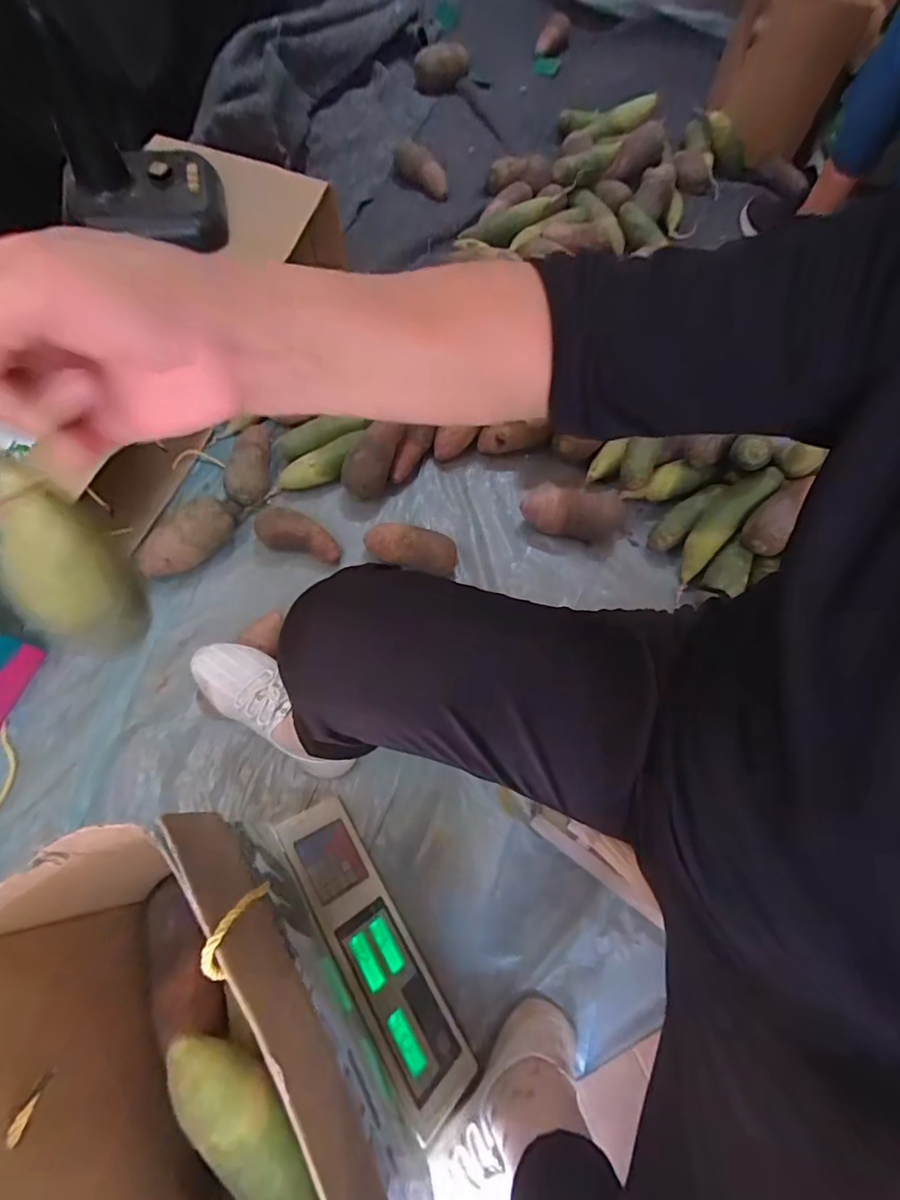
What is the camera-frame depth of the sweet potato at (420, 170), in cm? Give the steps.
Edge pixels: (393, 153), (447, 184)
Real size across the line of sight ≈ 14.1 cm
Size in the image = √((447 − 393)² + (184 − 153)²) = 62 px
Focal length ≈ 510 px
Depth = focal length × real size / size in the image = 510 × 14.1 / 62 = 116.0 cm
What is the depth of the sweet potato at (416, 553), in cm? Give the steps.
Edge pixels: (364, 539), (457, 558)
Real size across the line of sight ≈ 14.9 cm
Size in the image = √((457 − 364)² + (558 − 539)²) = 95 px
Depth = focal length × real size / size in the image = 510 × 14.9 / 95 = 80.0 cm
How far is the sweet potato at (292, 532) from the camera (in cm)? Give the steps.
Edge pixels: (253, 525), (341, 548)
Real size across the line of sight ≈ 14.5 cm
Size in the image = √((341 − 253)² + (548 − 525)²) = 91 px
Depth = focal length × real size / size in the image = 510 × 14.5 / 91 = 81.3 cm
